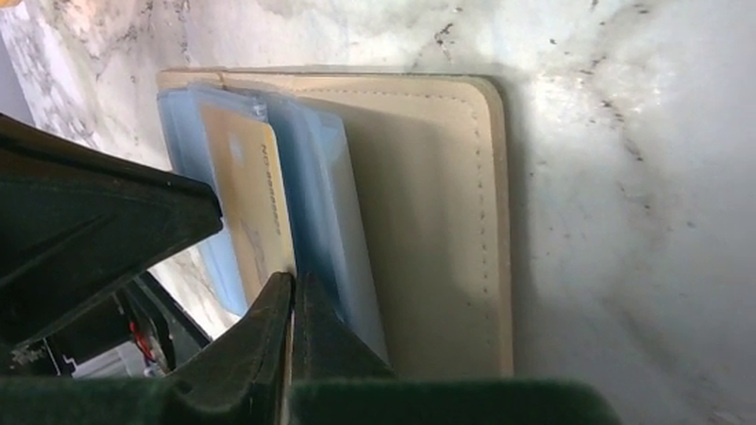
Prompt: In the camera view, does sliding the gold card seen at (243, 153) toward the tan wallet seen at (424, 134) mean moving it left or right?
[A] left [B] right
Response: [B]

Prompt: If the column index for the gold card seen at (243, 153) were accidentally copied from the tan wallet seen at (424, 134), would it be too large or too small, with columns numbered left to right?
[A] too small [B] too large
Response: [B]

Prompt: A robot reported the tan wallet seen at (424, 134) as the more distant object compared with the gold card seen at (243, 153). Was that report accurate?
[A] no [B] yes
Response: [A]

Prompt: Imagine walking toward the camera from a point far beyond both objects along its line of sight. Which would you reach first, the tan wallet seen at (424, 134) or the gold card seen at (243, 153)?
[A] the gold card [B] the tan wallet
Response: [A]

